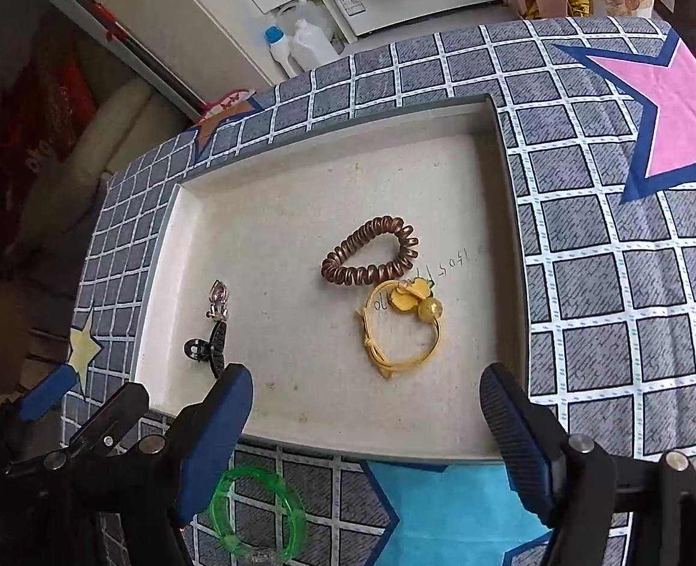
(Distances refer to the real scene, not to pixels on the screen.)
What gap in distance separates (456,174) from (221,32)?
3.424ft

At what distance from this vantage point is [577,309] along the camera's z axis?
0.169 m

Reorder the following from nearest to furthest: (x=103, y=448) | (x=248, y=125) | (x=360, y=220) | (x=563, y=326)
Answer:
(x=103, y=448), (x=563, y=326), (x=360, y=220), (x=248, y=125)

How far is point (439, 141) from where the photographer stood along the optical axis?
0.784ft

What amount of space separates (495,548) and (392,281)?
16.3cm

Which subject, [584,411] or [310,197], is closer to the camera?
[584,411]

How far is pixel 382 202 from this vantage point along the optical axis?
0.798ft

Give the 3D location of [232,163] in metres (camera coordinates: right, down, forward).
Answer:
(-0.099, -0.101, 0.291)

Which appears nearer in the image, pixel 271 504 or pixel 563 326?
pixel 563 326

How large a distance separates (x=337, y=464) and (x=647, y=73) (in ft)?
1.183

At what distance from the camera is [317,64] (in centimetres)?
112.1

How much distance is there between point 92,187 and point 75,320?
74.8 cm

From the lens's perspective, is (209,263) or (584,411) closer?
(584,411)

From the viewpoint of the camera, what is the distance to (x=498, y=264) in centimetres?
19.4

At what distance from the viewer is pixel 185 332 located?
0.963 feet

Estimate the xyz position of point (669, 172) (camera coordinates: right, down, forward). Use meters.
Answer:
(0.202, -0.069, 0.158)

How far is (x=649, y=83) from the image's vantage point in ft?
0.576

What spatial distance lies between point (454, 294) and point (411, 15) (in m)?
1.305

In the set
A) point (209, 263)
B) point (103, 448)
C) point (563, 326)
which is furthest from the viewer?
point (209, 263)

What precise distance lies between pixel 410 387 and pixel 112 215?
483mm

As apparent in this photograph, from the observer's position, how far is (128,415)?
0.500 feet

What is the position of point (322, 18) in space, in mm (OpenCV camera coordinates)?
(-105, -973, 1104)

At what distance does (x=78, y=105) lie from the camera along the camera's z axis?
110.0 centimetres
